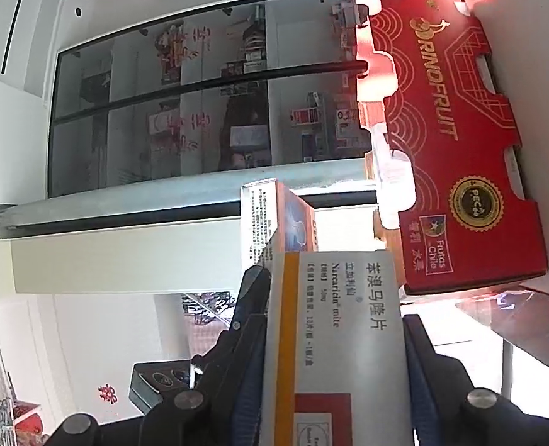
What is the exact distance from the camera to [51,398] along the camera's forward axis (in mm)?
1976

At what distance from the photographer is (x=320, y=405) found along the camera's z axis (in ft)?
0.298

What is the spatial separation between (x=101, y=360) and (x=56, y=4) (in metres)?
2.243

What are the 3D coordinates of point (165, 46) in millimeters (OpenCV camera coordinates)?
(-615, -943, 1883)

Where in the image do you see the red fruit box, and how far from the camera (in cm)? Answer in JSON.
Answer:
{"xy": [449, 127], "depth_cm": 21.2}

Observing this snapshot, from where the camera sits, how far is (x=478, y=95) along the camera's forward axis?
8.46 inches

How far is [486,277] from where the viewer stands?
18.6cm

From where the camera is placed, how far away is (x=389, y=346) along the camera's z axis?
0.326ft

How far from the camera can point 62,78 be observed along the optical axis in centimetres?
208.4

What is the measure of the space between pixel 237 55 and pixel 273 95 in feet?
0.985

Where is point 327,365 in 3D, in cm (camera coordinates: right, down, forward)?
(1.3, 3.8, 9.9)

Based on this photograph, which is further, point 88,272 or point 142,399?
point 88,272

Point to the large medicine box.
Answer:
[293, 223]

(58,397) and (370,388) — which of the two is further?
(58,397)

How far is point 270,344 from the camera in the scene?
0.104 metres

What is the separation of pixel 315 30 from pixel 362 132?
584 millimetres

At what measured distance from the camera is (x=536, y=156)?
0.191m

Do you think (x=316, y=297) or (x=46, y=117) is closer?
(x=316, y=297)

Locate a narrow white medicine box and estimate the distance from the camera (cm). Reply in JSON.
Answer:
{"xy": [340, 404], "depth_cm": 9.1}

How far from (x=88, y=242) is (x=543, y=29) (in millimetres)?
1715
